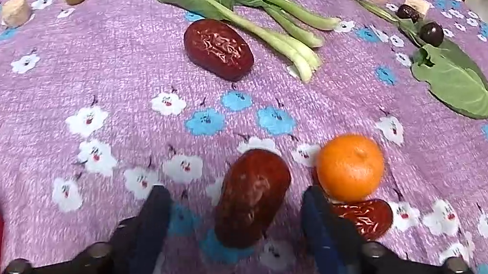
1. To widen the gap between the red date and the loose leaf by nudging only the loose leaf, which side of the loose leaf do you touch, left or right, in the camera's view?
Left.
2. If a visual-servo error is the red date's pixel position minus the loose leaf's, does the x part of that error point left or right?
Left.
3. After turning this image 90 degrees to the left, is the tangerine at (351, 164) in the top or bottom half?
Top.
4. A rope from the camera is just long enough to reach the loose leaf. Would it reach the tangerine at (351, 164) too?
Yes.
